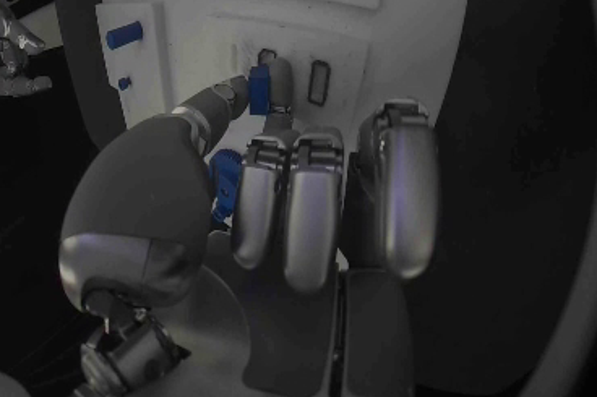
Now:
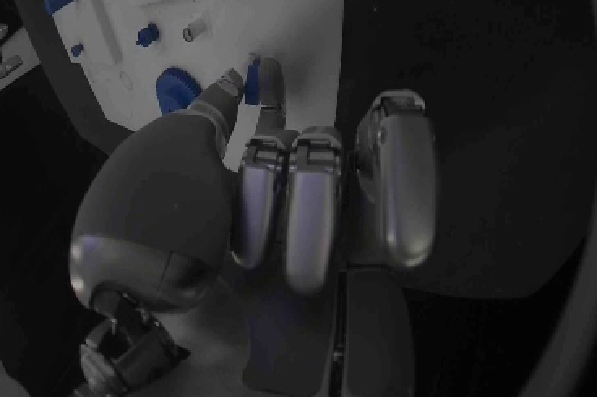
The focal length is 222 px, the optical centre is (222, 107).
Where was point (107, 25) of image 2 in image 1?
[169, 79]
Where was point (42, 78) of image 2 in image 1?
[59, 62]
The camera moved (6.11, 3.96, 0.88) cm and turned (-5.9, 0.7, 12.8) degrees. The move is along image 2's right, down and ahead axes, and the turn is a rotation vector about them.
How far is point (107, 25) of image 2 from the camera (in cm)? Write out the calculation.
Same point in image 1: (169, 79)
Lens distortion: too large to triangulate
Estimated depth ~ 22.3 cm
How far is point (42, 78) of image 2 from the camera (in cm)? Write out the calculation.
Same point in image 1: (59, 62)
Lens distortion: too large to triangulate
Estimated depth ~ 127.2 cm
